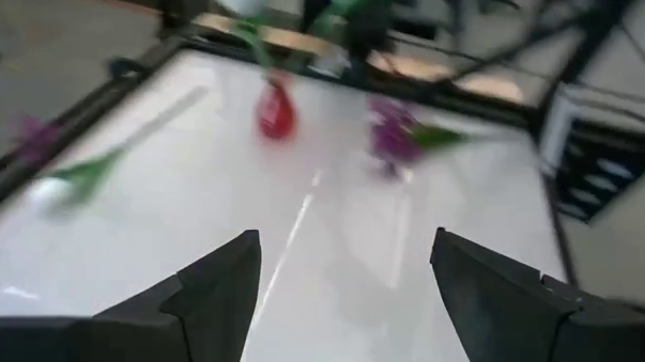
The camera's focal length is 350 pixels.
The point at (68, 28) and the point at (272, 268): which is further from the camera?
The point at (68, 28)

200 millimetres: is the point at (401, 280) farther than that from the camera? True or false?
True

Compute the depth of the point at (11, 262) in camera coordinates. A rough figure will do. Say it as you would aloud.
Three hundred eighty-four millimetres

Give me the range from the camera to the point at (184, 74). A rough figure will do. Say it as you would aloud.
Six hundred sixty-five millimetres

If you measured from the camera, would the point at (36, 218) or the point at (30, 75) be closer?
The point at (36, 218)

